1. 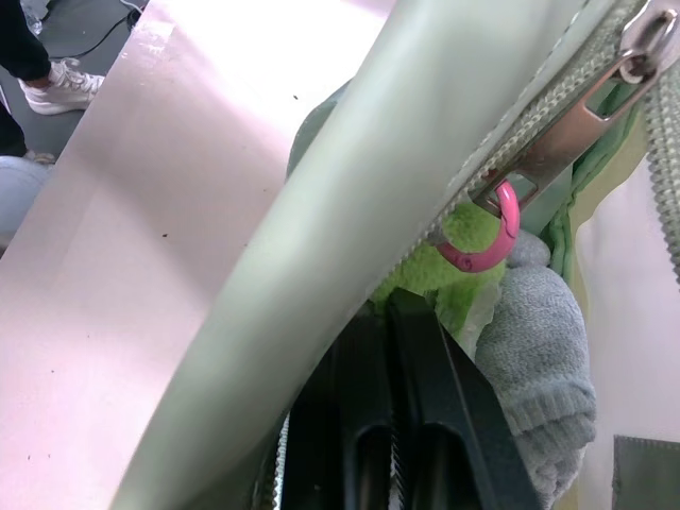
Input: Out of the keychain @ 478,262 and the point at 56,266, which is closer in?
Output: keychain @ 478,262
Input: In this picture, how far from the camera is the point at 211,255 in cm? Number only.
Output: 20.7
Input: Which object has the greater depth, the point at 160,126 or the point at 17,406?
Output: point at 160,126
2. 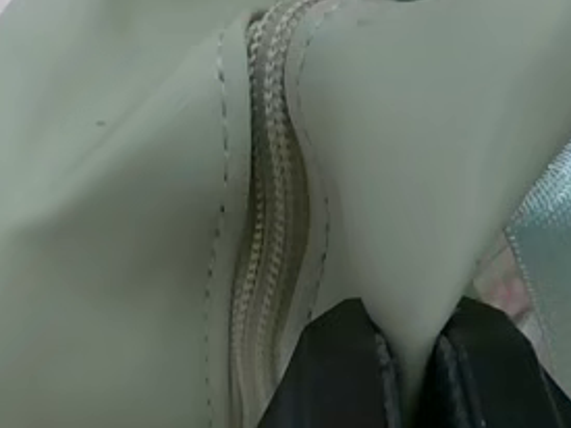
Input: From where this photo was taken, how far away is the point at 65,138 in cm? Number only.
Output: 12.0
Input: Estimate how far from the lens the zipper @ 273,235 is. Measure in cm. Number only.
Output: 10.7
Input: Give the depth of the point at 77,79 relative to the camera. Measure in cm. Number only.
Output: 12.6
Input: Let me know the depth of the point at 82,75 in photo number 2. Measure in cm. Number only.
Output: 12.6
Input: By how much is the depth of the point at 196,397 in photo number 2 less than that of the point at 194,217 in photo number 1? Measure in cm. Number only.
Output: 9.7
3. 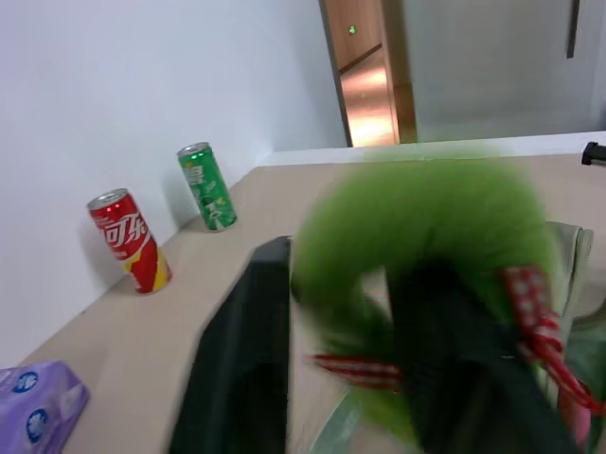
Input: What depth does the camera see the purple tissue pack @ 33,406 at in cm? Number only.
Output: 32.6
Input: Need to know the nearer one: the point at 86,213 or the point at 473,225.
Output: point at 473,225
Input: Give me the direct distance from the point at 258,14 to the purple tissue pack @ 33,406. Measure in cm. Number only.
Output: 86.3
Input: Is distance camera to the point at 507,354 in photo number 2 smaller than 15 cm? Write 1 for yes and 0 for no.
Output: 1
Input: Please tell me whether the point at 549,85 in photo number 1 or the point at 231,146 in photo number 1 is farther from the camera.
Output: point at 231,146 in photo number 1
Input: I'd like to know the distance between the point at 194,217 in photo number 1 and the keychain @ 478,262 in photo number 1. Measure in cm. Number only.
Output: 16.0
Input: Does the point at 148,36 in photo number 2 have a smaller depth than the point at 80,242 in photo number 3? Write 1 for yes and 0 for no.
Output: 1
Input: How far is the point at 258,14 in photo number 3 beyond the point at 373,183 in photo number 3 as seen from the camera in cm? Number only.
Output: 78.9
